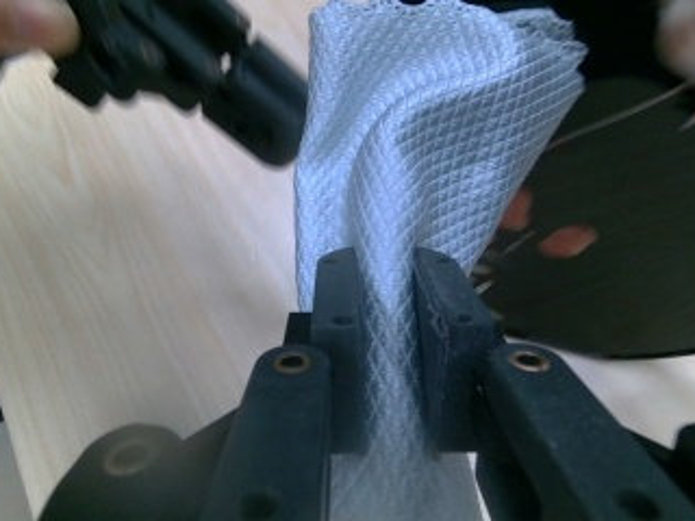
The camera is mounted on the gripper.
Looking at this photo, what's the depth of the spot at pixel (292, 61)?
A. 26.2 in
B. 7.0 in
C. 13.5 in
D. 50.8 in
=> C.
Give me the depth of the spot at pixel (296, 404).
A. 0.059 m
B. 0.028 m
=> A.
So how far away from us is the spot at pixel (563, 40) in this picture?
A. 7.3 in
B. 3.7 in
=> B.
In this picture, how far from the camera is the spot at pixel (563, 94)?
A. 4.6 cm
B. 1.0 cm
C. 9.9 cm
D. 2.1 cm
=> C.
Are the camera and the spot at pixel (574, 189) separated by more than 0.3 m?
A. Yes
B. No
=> B.
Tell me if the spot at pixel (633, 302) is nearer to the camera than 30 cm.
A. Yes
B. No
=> A.
